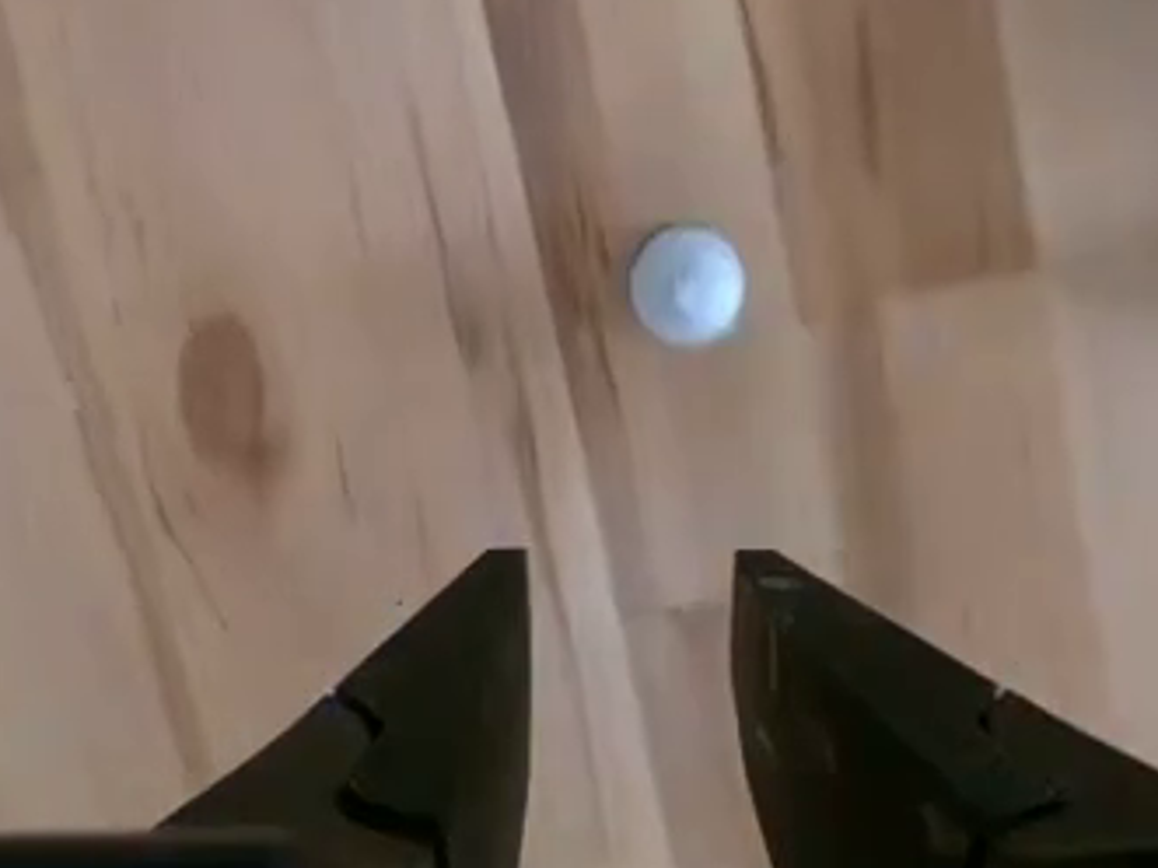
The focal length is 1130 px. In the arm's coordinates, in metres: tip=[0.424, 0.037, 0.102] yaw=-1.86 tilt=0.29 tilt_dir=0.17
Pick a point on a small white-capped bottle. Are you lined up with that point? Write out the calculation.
Small white-capped bottle: at (690, 285)
Where the gripper would land: (661, 451)
Error right in the picture ≈ 0.004 m
Error up in the picture ≈ 0.030 m
Picture right, in the arm's axes = (cos(yaw), sin(yaw)) = (cos(-1.86), sin(-1.86)) = (-0.285, -0.958)
Picture up, in the arm's axes = (-sin(yaw), cos(yaw)) = (0.958, -0.285)
Move = error right × picture right + error up × picture up = 0.004 × (-0.285, -0.958) + 0.030 × (0.958, -0.285) = (0.028, -0.012) m
Target = tip + move = (0.424, 0.037) + (0.028, -0.012) = (0.452, 0.025) m
Distance to move = √(0.028² + (-0.012)²) = 0.030 m
Lined up (within 0.02 m)? 0.030 ≥ 0.02, so no
